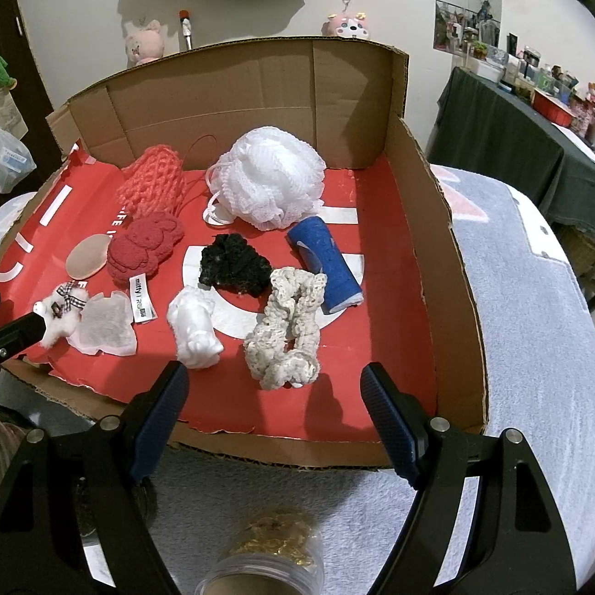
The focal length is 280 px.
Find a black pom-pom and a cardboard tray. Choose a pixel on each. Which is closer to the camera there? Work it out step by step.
Black pom-pom: pixel (230, 263), depth ≈ 17.8 cm
Cardboard tray: pixel (339, 94), depth ≈ 19.9 cm
Compare the depths: 17.8 < 19.9
Answer: black pom-pom
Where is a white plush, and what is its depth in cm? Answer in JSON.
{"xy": [200, 348], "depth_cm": 15.2}
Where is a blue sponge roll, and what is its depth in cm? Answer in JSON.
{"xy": [311, 238], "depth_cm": 19.5}
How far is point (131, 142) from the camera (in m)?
0.262
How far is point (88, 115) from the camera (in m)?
0.227
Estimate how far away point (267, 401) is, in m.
0.151
